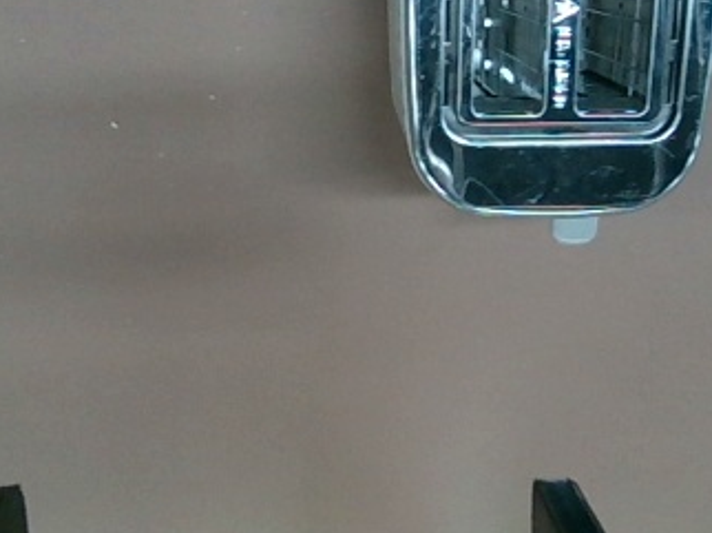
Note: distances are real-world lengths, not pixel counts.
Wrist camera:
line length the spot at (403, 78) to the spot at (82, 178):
289 millimetres.
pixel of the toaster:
(562, 51)
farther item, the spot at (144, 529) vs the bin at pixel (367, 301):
Bin not found.
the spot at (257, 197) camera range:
627 millimetres.
